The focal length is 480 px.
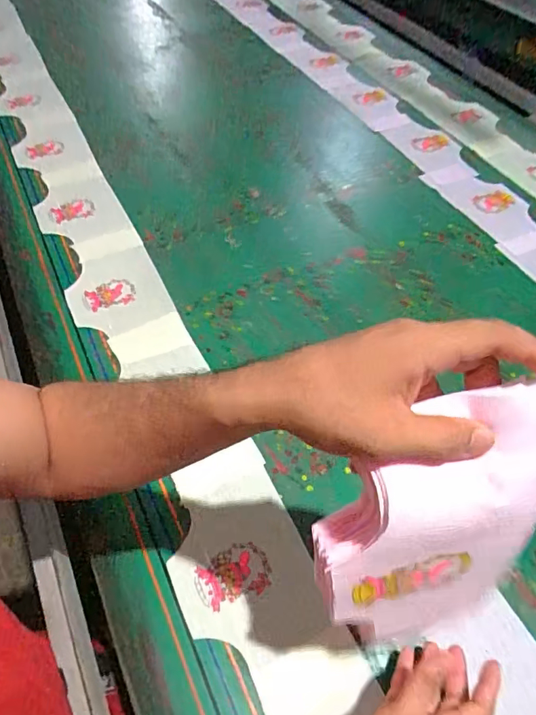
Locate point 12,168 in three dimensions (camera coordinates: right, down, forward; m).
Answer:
(-0.530, -0.387, 1.037)

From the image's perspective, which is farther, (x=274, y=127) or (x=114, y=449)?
(x=274, y=127)

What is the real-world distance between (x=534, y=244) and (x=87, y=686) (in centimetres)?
95.7

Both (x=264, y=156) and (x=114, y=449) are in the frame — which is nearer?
(x=114, y=449)

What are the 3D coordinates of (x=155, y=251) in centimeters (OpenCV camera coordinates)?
(-20.5, -18.9, 88.9)

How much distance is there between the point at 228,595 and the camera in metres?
0.513

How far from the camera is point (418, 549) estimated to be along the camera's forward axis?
28.6 cm

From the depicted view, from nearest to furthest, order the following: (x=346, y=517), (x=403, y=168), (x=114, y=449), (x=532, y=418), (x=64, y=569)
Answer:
(x=532, y=418) → (x=346, y=517) → (x=114, y=449) → (x=64, y=569) → (x=403, y=168)

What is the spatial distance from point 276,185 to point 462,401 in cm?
81.3

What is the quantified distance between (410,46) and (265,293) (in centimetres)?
101.0

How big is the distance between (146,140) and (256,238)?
406 mm

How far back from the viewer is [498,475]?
26.4 cm

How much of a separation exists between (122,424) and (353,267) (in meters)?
0.603

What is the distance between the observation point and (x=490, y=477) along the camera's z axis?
26.5 cm

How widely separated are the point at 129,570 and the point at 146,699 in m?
0.134

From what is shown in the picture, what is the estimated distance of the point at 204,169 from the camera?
0.991 meters

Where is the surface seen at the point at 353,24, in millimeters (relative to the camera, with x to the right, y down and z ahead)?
(250, -965, 1476)

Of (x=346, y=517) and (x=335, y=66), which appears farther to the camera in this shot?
(x=335, y=66)

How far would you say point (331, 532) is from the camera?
0.311 metres

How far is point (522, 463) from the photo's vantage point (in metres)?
0.263

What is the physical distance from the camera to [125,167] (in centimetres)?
109.3

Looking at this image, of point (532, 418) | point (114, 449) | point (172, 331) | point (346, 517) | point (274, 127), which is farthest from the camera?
point (274, 127)

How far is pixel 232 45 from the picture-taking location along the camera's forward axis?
51.36 inches
